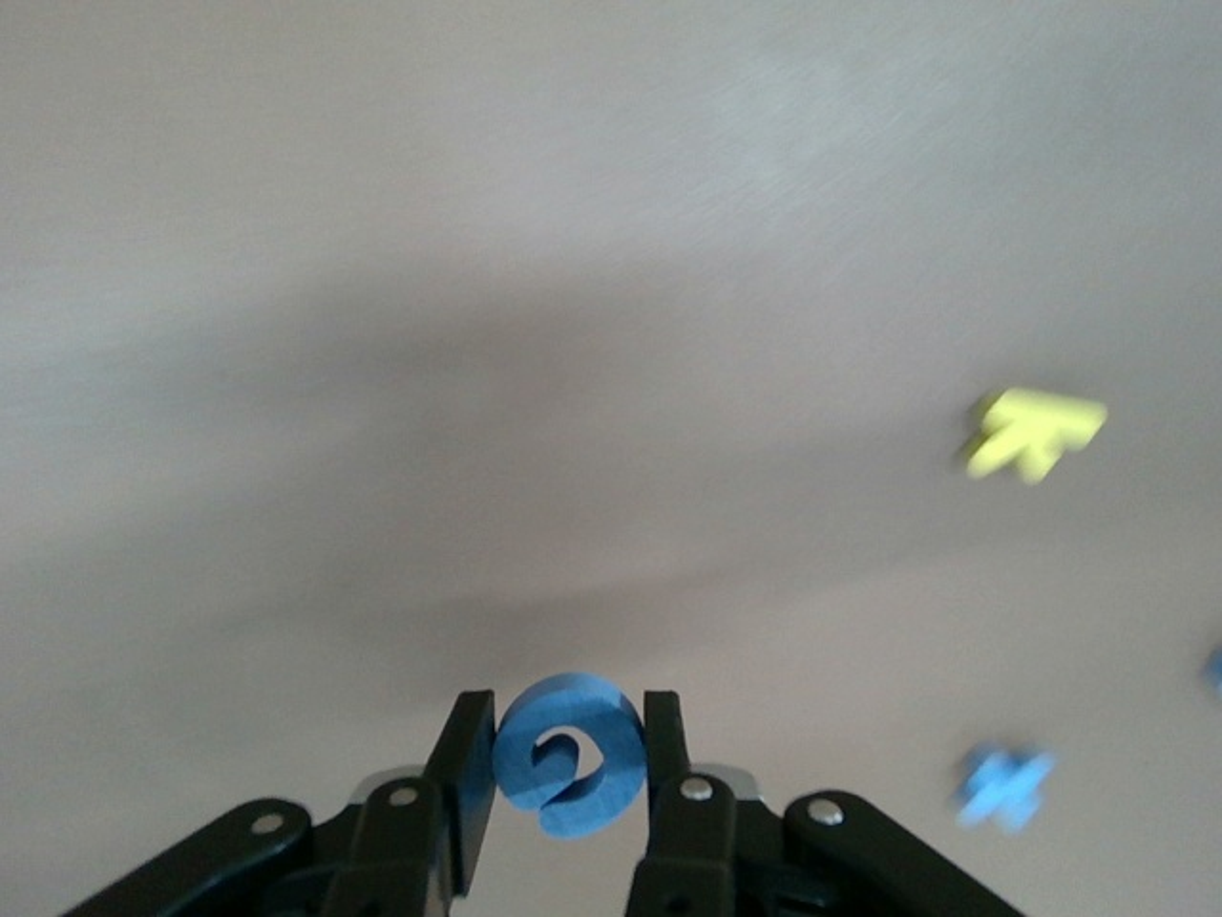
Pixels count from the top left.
A gripper closing on the round blue letter @ [568, 757] needs an opening of about 34 millimeters.
From the viewpoint of this photo, the round blue letter @ [568, 757] is 159 millimeters away.
distance from the yellow letter @ [1030, 428] to the table @ [380, 287] is roughly 191 millimeters
